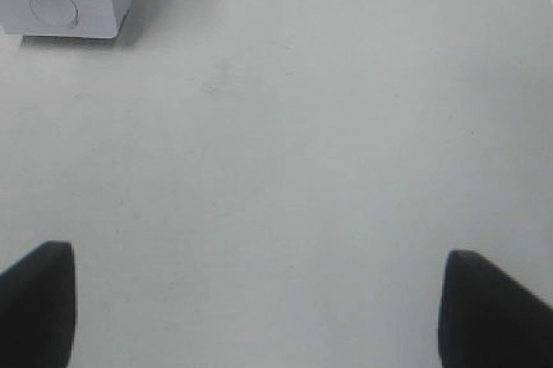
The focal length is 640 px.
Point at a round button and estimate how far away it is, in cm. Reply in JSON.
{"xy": [54, 8], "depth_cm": 50.3}
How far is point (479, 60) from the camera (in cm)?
53.5
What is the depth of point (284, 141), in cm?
46.9
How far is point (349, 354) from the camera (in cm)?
36.0
